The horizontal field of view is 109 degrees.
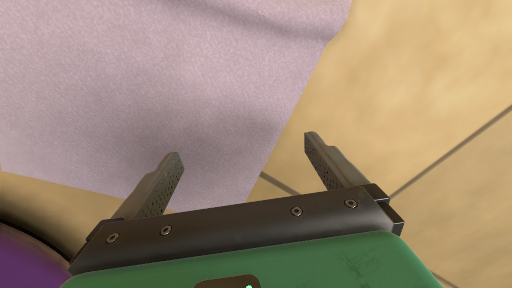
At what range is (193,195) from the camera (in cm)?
24.3

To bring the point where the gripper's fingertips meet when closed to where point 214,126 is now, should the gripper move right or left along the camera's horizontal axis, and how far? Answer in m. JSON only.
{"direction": "left", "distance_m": 0.033}

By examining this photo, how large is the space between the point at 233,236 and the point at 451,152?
314mm

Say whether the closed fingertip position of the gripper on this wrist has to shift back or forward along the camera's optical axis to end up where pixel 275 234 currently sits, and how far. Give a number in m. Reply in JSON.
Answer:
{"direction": "back", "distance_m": 0.102}

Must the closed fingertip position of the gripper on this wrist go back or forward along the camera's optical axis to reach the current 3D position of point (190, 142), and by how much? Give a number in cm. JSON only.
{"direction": "forward", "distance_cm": 4.2}

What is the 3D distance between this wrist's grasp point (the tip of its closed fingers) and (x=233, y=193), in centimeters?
10.2

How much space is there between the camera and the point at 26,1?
0.14 meters

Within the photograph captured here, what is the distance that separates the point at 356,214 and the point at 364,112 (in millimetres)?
174

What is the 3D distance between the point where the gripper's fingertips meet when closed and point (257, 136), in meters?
0.05

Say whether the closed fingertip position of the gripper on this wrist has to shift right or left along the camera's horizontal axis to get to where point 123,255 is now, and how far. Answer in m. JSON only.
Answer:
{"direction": "left", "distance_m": 0.034}

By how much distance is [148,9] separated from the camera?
0.491ft

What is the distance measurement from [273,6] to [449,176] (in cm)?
32.0

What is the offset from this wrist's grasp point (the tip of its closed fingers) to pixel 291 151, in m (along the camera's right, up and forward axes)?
(0.055, -0.002, 0.057)

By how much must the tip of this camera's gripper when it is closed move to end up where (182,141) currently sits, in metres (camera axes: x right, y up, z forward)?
(-0.071, 0.010, 0.041)

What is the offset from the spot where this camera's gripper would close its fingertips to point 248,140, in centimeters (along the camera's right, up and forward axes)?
(0.3, 1.1, 4.6)

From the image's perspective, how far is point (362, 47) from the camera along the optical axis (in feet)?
0.57

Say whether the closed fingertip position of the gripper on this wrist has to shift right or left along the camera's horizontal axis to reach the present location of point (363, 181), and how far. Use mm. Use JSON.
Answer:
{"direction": "right", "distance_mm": 68}

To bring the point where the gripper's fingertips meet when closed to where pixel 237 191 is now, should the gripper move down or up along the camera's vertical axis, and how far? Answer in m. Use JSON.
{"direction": "down", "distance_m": 0.057}

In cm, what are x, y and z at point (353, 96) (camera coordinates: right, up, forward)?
(10.4, 5.1, 19.5)

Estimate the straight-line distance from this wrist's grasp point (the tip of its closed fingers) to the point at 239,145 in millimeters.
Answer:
49
